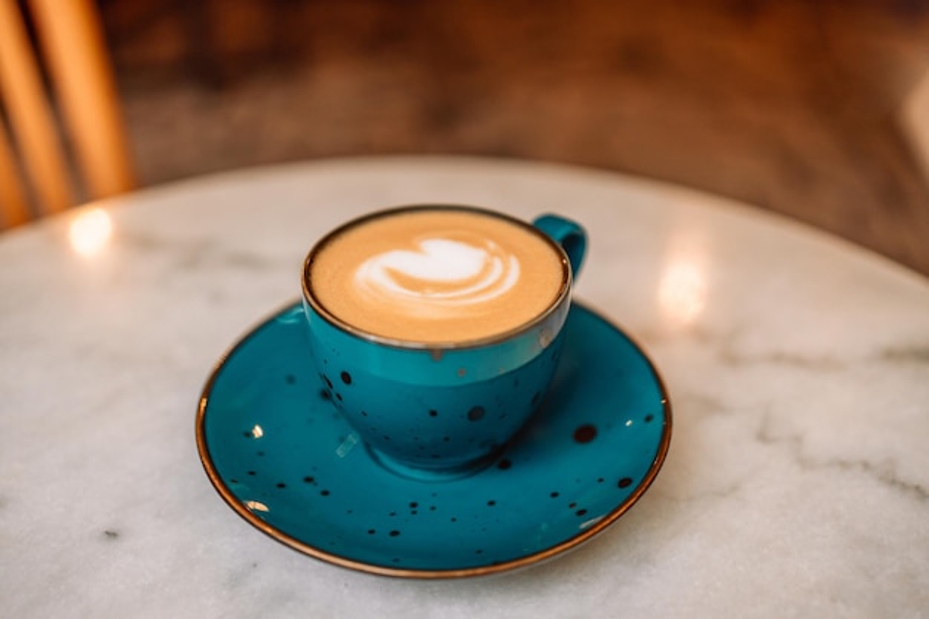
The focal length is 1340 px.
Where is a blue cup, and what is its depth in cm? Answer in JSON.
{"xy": [442, 377], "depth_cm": 40.7}
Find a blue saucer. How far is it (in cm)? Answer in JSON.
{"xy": [432, 517], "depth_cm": 42.5}
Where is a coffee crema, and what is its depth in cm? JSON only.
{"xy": [435, 275], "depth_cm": 44.6}
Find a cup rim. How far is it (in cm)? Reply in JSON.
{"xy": [435, 346], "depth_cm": 40.1}
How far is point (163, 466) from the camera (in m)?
0.456
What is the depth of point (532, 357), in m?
0.419
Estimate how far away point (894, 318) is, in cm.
53.2
